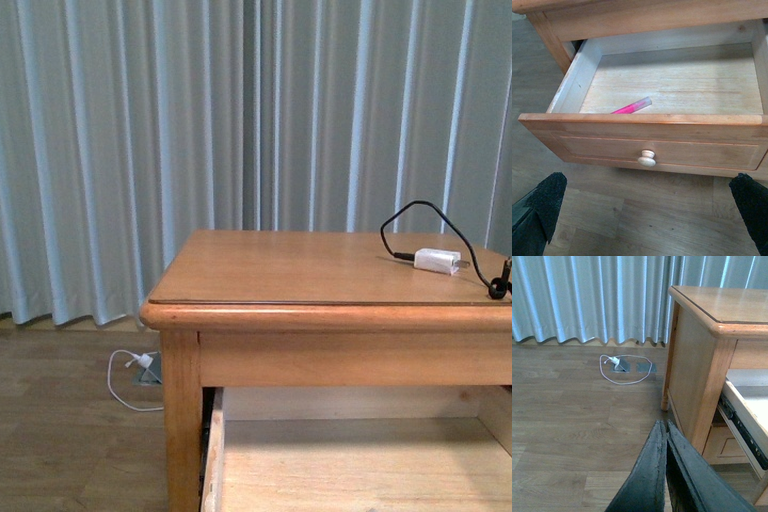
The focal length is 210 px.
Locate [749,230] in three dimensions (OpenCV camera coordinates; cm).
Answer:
(4.6, 4.3, 9.1)

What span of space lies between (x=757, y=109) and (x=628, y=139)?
0.221 metres

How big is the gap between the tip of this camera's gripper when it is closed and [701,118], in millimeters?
159

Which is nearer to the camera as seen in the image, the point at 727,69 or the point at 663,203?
the point at 727,69

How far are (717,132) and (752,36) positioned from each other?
0.974 ft

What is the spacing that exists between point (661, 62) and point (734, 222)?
422 millimetres

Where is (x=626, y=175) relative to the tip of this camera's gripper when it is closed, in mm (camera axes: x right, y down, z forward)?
(-45, 124, 564)

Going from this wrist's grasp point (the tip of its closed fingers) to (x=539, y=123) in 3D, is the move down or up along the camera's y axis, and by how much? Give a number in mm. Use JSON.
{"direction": "up", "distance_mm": 30}

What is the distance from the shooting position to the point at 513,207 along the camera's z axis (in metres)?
0.069

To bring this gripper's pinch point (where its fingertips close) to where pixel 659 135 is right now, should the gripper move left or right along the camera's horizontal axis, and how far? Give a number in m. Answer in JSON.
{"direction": "right", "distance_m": 0.023}

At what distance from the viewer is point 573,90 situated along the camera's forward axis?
0.413 m

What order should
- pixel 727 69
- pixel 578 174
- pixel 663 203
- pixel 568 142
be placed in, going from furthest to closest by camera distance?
1. pixel 578 174
2. pixel 663 203
3. pixel 727 69
4. pixel 568 142

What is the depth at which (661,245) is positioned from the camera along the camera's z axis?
0.531m

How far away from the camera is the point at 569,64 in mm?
458

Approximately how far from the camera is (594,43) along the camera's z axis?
1.608 feet

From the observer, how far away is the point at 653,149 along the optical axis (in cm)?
30.6

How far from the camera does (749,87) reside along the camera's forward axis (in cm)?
38.4

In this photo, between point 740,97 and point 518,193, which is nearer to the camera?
point 740,97

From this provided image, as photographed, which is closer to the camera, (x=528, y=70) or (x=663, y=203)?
(x=663, y=203)

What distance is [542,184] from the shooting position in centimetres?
8.2

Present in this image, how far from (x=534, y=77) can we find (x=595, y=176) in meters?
0.733

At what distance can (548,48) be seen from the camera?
1.409 feet

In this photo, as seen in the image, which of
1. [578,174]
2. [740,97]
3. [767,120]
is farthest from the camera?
[578,174]

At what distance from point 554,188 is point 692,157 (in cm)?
24.7

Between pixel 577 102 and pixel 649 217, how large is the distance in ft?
1.193

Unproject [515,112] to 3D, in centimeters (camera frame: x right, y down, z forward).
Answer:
(-59.4, -7.3, 97.1)

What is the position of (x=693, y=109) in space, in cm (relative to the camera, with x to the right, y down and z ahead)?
(9.4, -3.4, 38.5)
